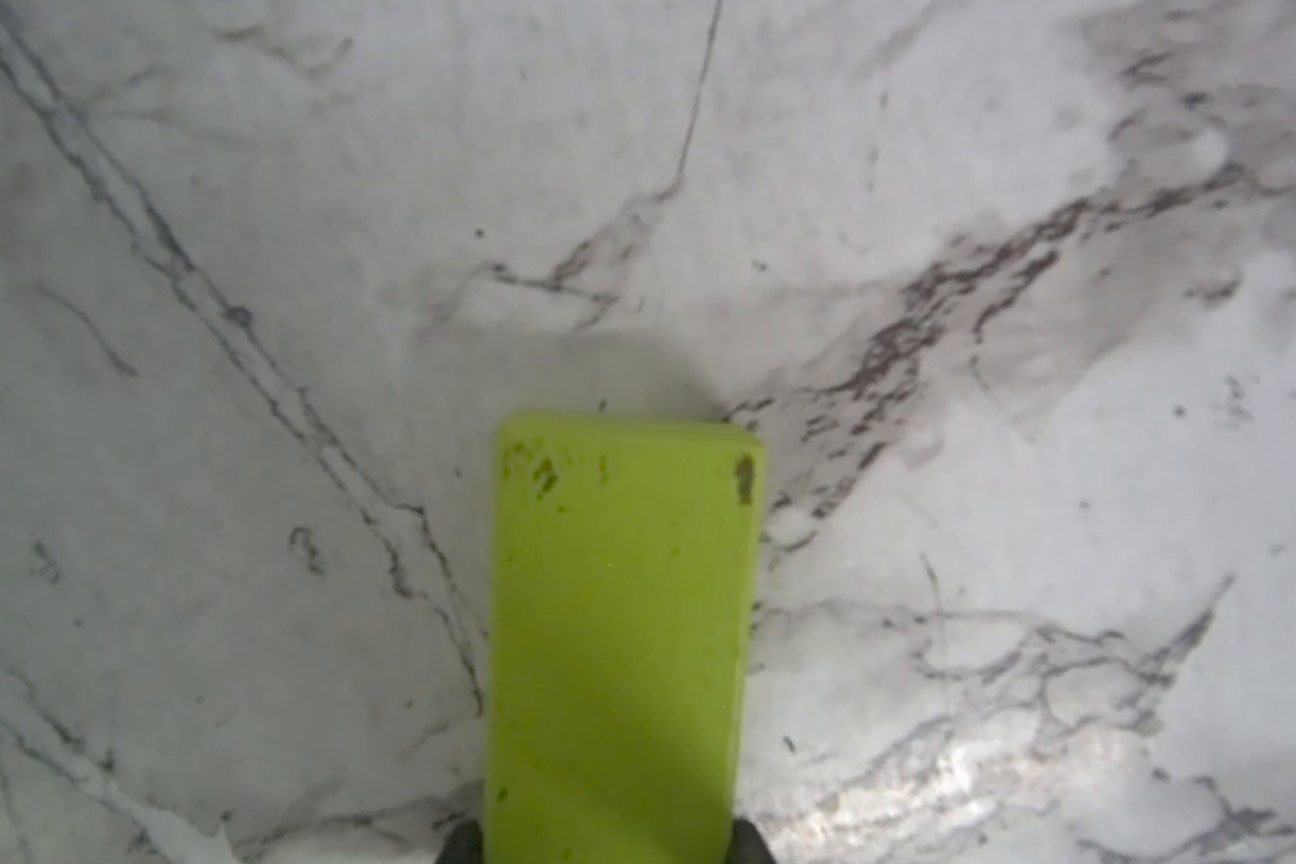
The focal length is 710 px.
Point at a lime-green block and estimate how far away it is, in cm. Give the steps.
Location: (628, 501)
Edge pixels: (493, 677), (742, 686)
Size in the image = sqrt((742 - 493)^2 + (686 - 677)^2) = 249 px
Real size ≈ 2.8 cm
Depth = focal length * real size / size in the image = 710 * 2.8 / 249 = 8.0 cm
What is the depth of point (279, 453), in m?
0.091
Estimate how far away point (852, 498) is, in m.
0.094
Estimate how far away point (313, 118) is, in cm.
8.5
